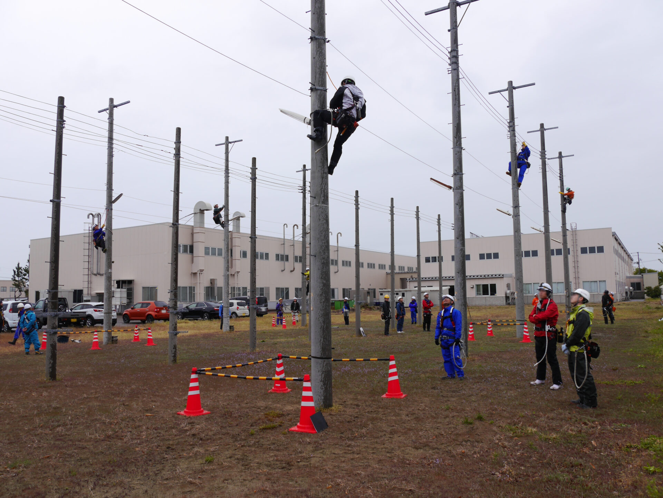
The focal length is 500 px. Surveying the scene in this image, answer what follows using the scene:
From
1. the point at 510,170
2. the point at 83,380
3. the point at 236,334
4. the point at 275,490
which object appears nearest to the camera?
the point at 275,490

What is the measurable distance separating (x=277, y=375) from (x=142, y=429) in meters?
3.82

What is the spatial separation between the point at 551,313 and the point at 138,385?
30.4 ft

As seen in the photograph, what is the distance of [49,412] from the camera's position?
895 centimetres

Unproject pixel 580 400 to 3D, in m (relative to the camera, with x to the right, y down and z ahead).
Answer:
(4.26, 2.59, 8.57)

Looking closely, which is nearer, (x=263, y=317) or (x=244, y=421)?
(x=244, y=421)

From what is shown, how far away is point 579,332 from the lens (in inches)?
330

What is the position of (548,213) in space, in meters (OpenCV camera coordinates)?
(10.91, -1.78, 25.23)

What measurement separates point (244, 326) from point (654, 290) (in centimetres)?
7027

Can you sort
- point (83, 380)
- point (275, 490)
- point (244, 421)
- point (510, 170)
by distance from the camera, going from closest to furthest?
point (275, 490), point (244, 421), point (83, 380), point (510, 170)

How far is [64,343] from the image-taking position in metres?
23.2

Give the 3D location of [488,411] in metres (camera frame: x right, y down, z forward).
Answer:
(2.65, 2.73, 8.44)

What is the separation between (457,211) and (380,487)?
1097cm

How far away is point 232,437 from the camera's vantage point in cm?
723

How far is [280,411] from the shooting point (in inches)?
349

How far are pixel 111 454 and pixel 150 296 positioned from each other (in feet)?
151

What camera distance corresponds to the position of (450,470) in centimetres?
572

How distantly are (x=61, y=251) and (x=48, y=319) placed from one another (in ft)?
165

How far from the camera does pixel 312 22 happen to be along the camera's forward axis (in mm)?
8961

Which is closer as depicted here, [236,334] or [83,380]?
[83,380]

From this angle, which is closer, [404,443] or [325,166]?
[404,443]

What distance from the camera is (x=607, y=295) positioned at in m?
27.2

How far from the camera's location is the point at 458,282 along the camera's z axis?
14.8 metres
